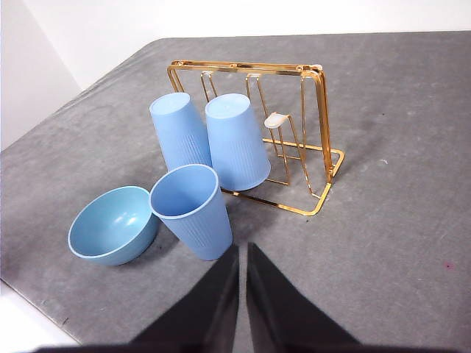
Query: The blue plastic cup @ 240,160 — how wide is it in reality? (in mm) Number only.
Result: 66
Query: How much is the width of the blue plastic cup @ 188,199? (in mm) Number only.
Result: 74
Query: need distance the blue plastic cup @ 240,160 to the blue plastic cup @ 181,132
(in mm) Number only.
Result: 90
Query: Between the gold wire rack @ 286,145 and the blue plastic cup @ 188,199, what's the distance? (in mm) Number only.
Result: 206
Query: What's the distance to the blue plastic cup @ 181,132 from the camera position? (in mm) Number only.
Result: 439
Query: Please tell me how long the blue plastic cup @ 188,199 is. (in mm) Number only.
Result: 119
